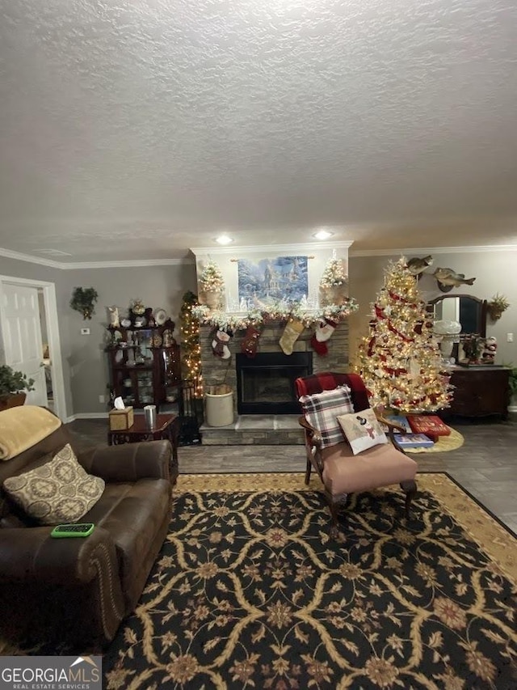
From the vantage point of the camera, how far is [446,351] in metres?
4.81

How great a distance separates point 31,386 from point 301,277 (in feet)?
12.5

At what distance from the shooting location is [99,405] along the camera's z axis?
5414 mm

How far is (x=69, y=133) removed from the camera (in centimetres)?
162

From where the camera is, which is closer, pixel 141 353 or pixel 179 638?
pixel 179 638

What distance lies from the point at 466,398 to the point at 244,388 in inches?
121

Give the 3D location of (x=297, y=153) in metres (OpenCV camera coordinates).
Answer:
(0.23, -1.11, 1.88)

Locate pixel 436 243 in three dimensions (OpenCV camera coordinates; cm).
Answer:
(250, -143, 457)

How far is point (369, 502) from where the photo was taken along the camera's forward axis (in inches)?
109

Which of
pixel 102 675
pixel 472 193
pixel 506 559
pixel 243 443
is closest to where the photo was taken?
pixel 102 675

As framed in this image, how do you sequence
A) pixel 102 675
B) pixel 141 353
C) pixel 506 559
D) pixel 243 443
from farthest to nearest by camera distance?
pixel 141 353 > pixel 243 443 > pixel 506 559 > pixel 102 675

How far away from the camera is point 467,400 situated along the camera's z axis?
4477 millimetres

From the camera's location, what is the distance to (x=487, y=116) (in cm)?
158

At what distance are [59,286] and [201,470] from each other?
374cm

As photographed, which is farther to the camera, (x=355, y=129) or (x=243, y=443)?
(x=243, y=443)

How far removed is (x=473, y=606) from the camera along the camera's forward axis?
5.88ft

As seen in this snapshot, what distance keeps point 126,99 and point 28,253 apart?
12.6 ft

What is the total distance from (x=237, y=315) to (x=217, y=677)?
3591mm

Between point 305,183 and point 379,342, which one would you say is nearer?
point 305,183

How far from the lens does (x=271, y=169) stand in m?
2.08

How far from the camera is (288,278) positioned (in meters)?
4.48

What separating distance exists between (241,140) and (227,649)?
2.60m

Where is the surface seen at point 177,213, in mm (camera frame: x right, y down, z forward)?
(-727, -1172, 2912)
